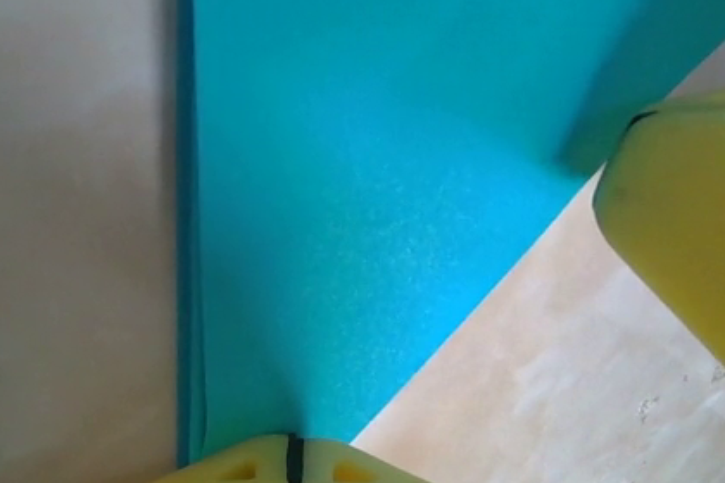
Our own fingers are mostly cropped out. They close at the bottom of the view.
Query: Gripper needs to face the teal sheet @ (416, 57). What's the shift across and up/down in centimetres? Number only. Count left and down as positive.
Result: [-1.3, -5.6]
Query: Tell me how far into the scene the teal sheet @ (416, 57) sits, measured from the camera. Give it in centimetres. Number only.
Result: 7.3
